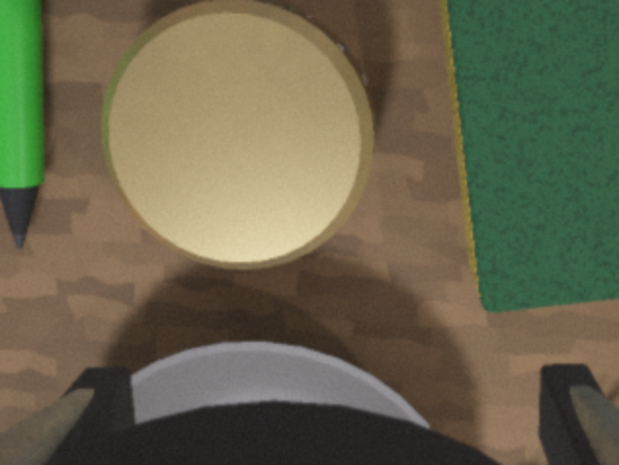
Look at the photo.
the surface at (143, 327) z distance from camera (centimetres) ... 28
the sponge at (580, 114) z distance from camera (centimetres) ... 20
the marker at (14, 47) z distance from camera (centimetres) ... 23
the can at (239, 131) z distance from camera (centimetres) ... 21
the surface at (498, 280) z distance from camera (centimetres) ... 22
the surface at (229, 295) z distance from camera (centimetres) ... 27
